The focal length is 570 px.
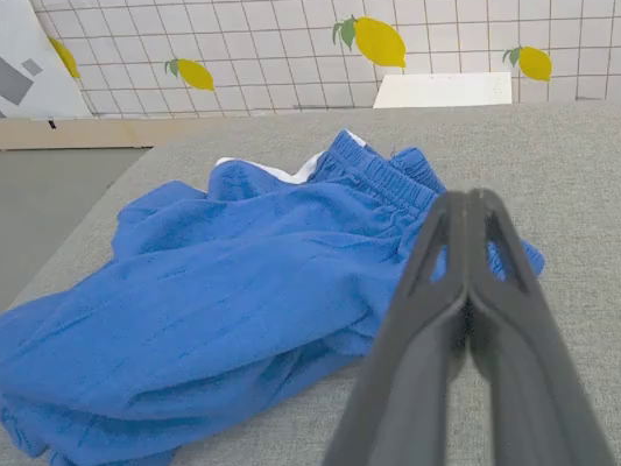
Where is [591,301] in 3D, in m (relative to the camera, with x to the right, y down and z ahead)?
(0.135, 0.035, 0.265)

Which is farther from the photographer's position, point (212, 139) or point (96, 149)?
point (96, 149)

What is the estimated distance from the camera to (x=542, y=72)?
0.881 metres

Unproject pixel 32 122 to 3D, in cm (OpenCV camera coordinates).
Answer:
(-53.8, -22.3, 124.9)

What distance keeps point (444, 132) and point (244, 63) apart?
0.681 m

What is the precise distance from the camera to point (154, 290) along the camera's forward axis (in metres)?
0.262

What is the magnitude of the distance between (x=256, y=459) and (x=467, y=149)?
238 mm

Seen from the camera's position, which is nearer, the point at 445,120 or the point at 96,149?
the point at 445,120

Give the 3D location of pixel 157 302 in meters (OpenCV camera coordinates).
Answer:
(-0.060, 0.027, 0.258)

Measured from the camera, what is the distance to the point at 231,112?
109.6cm

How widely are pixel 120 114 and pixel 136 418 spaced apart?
1023 millimetres

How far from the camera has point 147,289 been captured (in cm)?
26.3

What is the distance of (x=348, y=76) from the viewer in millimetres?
987

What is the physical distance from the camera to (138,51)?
3.497 feet

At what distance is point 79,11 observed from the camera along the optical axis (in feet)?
3.402

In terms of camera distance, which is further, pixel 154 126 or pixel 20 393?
pixel 154 126

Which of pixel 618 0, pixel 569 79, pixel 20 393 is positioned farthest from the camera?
pixel 569 79

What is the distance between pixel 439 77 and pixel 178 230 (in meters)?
0.727

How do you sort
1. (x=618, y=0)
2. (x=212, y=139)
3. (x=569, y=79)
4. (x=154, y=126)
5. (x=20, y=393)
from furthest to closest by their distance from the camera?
(x=154, y=126) → (x=569, y=79) → (x=618, y=0) → (x=212, y=139) → (x=20, y=393)

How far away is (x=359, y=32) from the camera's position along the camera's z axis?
924mm

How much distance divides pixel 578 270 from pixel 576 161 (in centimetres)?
10.3

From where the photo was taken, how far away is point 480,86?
2.877 ft

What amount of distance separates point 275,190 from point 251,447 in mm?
137
